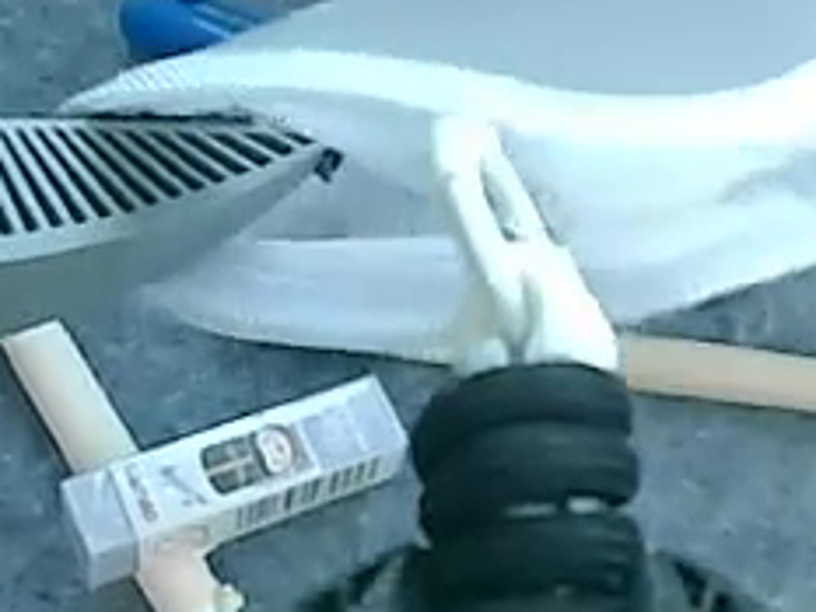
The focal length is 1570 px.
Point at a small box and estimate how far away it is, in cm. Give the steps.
Location: (271, 466)
Edge pixels: (219, 429), (254, 532)
Size in pixels = √((254 − 219)² + (532 − 429)²) = 109 px
True size ≈ 2.0 cm
Depth = focal length × true size / size in pixels = 1570 × 2.0 / 109 = 28.8 cm
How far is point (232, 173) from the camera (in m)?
0.224
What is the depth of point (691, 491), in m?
0.304
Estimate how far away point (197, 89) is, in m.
0.229
